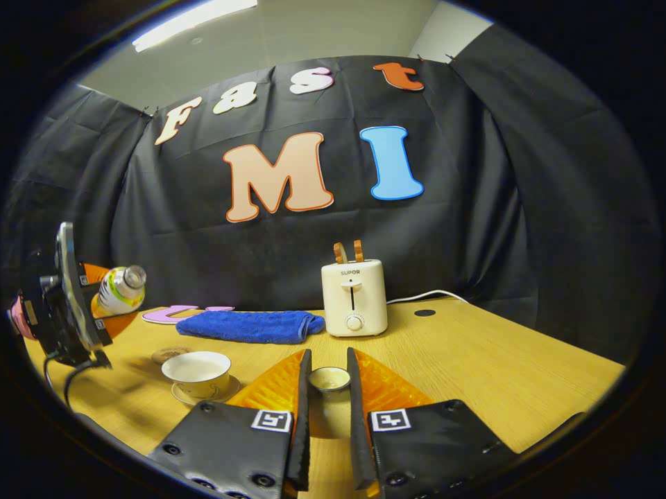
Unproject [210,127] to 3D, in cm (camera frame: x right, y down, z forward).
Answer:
(-60.1, -68.9, 81.1)

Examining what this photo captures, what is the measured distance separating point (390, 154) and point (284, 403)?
2.647 feet

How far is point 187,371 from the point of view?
18.4 centimetres

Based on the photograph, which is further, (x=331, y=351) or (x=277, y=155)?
(x=277, y=155)

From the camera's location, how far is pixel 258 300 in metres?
0.79

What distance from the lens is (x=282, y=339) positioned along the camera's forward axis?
0.43 metres

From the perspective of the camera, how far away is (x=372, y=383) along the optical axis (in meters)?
0.08

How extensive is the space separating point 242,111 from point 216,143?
0.731 feet

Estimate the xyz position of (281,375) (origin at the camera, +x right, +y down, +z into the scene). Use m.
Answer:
(-0.025, 0.071, 0.090)

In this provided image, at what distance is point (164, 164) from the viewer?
0.85m

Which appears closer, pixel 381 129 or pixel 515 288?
pixel 515 288

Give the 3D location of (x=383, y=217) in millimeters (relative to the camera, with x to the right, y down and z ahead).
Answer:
(169, -119, 709)

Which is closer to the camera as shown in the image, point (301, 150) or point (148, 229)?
point (301, 150)

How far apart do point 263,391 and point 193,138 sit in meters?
1.24

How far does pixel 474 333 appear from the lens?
1.092ft

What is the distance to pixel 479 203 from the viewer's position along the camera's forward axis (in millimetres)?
629

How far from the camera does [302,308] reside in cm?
76.6

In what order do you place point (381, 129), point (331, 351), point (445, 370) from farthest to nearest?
point (381, 129) > point (331, 351) > point (445, 370)

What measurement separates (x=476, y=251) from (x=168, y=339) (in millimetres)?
977

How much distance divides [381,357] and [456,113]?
0.98 meters

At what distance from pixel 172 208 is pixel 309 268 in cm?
74.8

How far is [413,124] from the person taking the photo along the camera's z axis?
0.69 metres

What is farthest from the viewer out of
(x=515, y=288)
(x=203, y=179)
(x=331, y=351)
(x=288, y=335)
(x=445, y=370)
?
(x=203, y=179)
